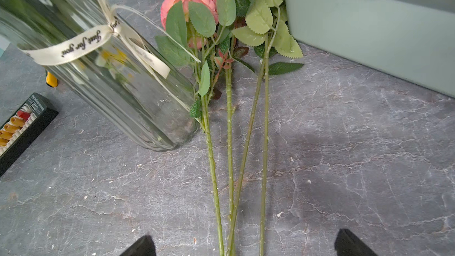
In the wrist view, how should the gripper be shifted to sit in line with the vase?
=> Left: 13.5 centimetres and up: 10.5 centimetres
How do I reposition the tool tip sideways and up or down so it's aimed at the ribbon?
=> Left: 13.5 centimetres and up: 8.4 centimetres
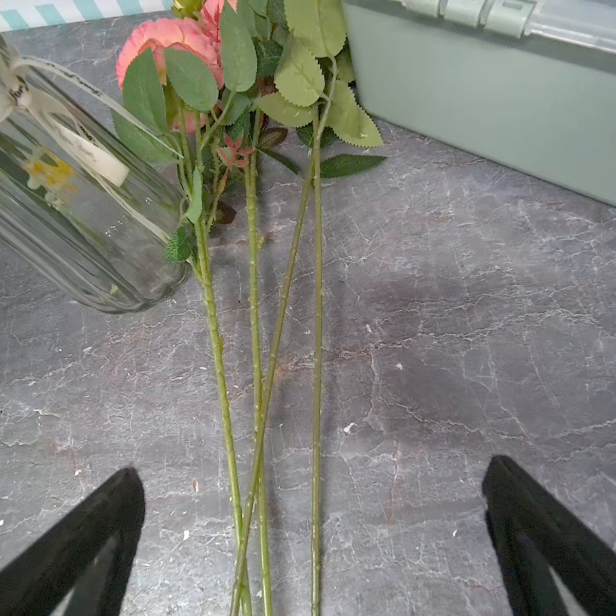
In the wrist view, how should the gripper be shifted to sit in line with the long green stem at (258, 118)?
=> Left: 4.4 centimetres and up: 8.4 centimetres
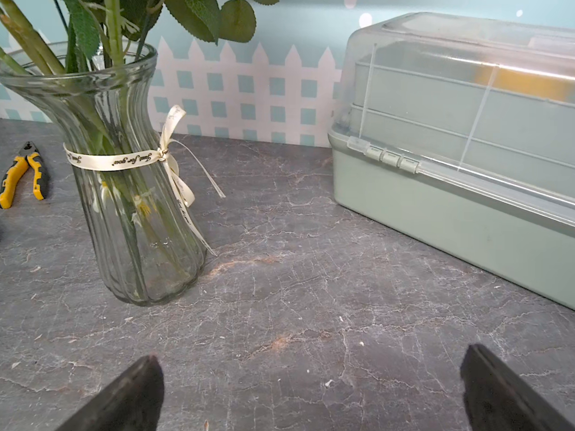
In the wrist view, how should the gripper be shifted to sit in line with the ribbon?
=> Left: 15.1 centimetres and up: 1.1 centimetres
